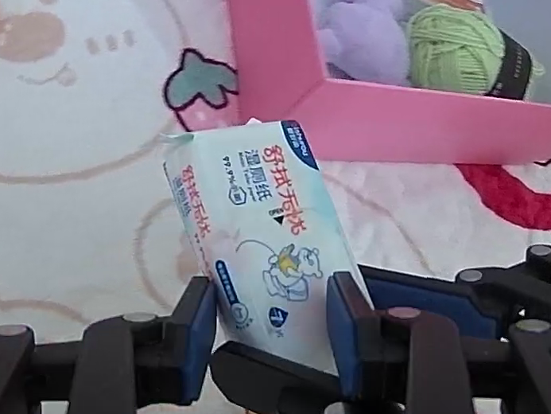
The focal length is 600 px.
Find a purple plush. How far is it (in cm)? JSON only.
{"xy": [362, 20], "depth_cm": 41.6}
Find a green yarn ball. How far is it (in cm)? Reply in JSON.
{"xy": [457, 52], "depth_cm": 40.3}
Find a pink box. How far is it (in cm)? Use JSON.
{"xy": [421, 123], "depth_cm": 35.9}
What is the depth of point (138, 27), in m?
0.384
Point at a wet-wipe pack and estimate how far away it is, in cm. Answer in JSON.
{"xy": [254, 235], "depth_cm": 15.7}
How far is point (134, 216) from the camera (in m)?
0.337
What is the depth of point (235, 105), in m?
0.391
